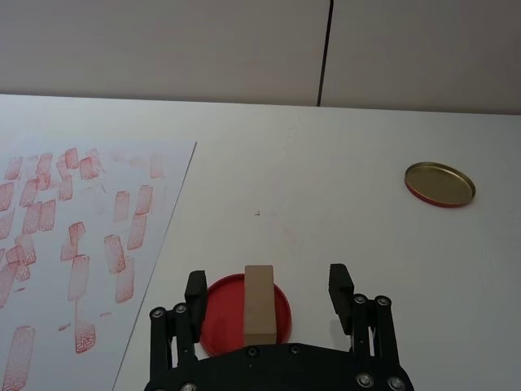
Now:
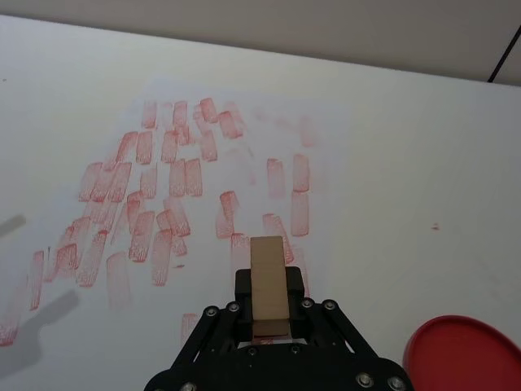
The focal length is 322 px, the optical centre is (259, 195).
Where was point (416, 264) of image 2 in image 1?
[227, 256]
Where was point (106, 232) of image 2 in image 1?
out of view
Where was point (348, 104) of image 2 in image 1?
[193, 141]
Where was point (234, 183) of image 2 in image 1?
[83, 215]
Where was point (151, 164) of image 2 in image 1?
[9, 210]
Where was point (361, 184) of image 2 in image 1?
[193, 201]
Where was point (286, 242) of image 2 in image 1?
[121, 255]
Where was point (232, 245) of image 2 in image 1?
[73, 265]
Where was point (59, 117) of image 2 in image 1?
out of view
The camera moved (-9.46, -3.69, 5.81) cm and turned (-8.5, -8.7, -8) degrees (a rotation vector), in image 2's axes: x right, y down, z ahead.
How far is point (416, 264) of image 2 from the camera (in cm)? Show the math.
Match in image 1: (227, 256)
Lens distortion: small
With the camera's turn undone = (227, 256) rotated by (8.5, 8.7, 8) degrees = (271, 206)
Parallax in x = 271 − 416 = -145 px
Pixels from centre = 271 − 259 = 12 px
Depth = (focal length × move right − pixels from centre × move ahead) ÷ parallax = (322 × (-9.46) − 12 × 5.81) ÷ (-145) = (-3046.12 − 69.72) ÷ (-145) = -3115.84 ÷ (-145) = 21.5 cm
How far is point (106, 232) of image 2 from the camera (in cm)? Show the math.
Match in image 1: out of view, so can't triangulate
Estimated depth ≈ 23.1 cm
